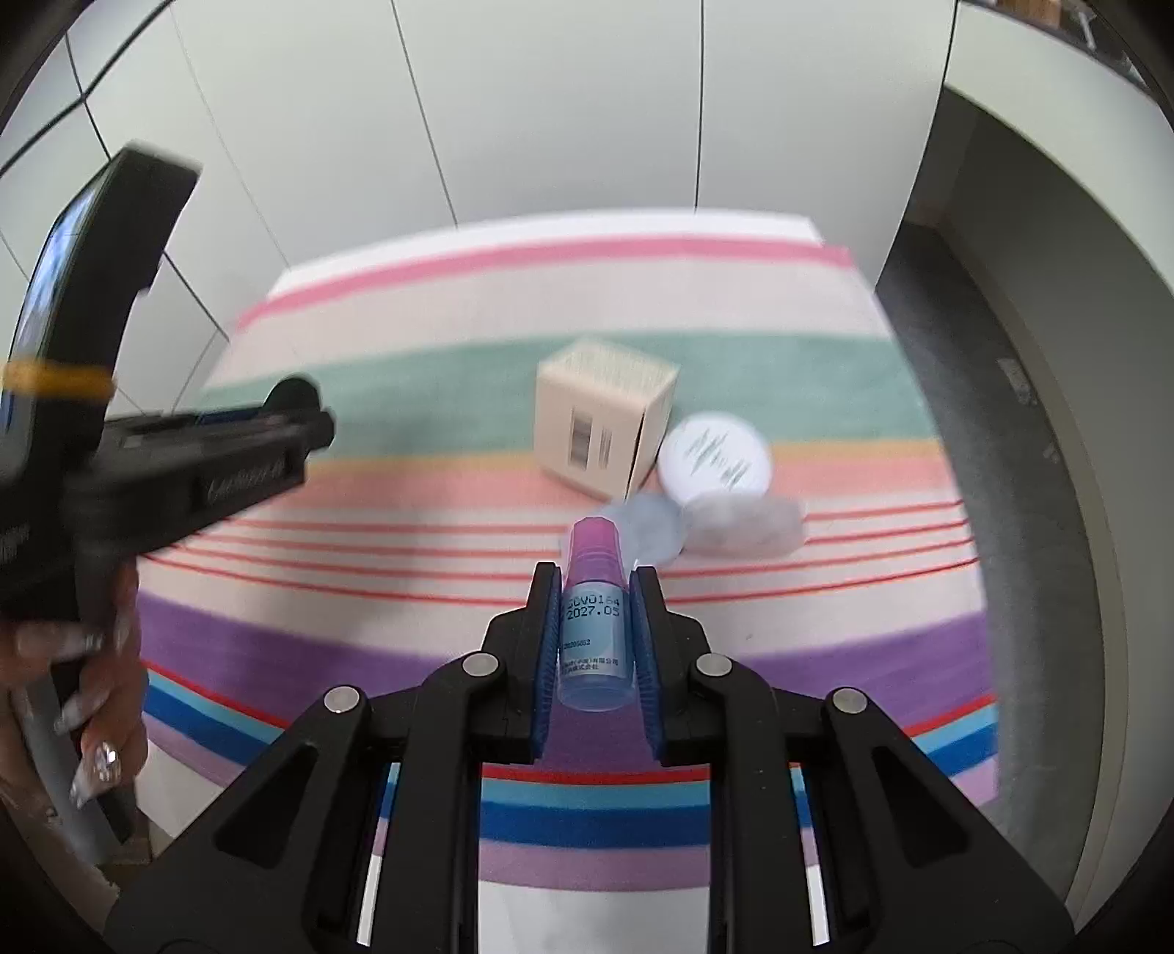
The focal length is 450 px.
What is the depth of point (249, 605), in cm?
20.4
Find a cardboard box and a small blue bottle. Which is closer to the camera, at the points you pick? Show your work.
Cardboard box: at (601, 398), depth: about 17.9 cm
Small blue bottle: at (593, 637), depth: about 9.9 cm
Comparison: 9.9 < 17.9
Closer to the camera: small blue bottle
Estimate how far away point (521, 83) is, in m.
0.530
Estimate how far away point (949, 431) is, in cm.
71.8
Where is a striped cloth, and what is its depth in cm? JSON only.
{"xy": [417, 528], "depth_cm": 22.1}
